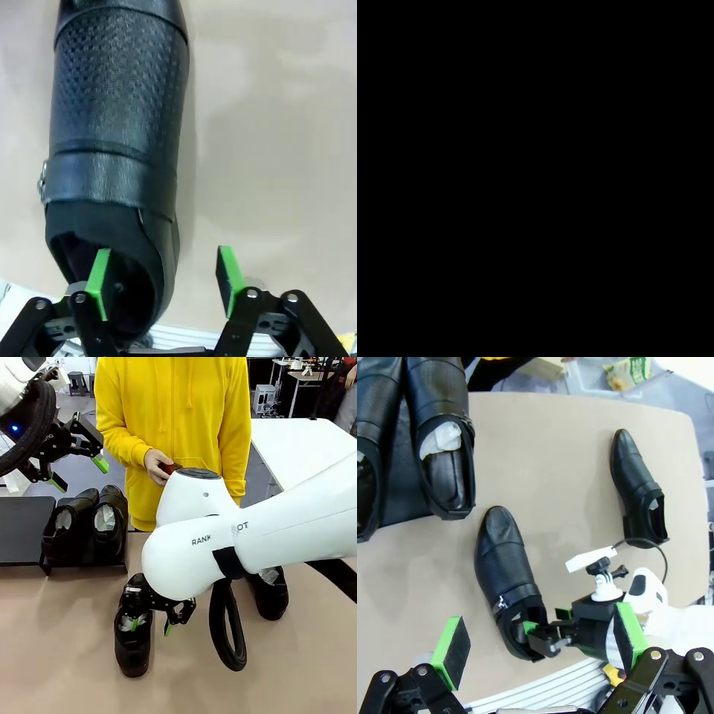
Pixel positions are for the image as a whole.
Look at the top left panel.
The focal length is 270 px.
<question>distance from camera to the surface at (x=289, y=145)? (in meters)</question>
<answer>About 0.175 m.</answer>
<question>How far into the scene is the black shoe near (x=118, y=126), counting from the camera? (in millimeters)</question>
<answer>Its depth is about 121 mm.</answer>
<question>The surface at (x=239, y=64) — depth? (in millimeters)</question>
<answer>It's about 159 mm away.</answer>
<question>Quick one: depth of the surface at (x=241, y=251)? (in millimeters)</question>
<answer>I'd estimate 222 mm.</answer>
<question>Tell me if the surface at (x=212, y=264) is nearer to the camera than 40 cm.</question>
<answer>yes</answer>
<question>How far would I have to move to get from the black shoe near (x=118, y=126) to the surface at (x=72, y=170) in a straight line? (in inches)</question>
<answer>Roughly 1.2 in.</answer>
